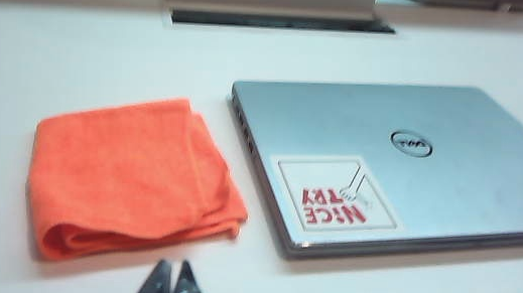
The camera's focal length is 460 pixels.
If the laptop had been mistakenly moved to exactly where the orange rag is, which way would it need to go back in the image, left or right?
right
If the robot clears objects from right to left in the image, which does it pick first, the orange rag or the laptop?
the laptop
